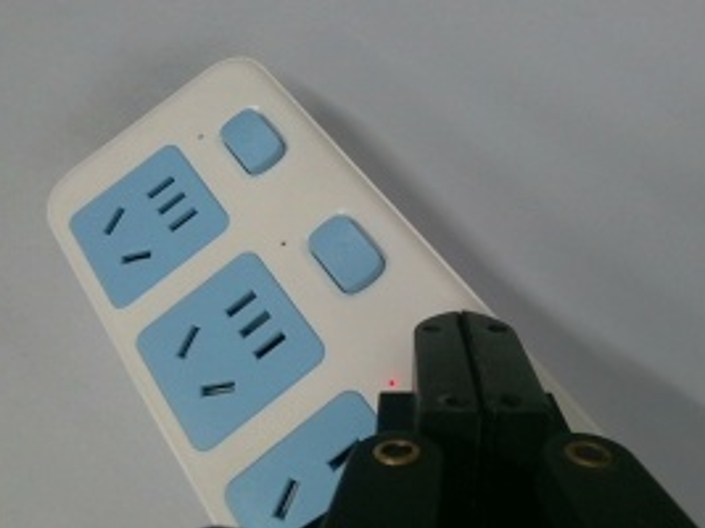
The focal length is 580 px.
(1) What is the direct line distance between the power strip at x=262, y=278 and the blue button at x=349, y=257?
Solution: 2.0 centimeters
(2) How wide should I open the fingers to get around the blue button at x=349, y=257?
Solution: 1.1 centimeters
(3) The power strip at x=262, y=278 is how far from the camera?
Solution: 12.8 centimeters
(4) How far away does the blue button at x=349, y=257 sit from the point where this was shot?
Solution: 12.5 centimeters
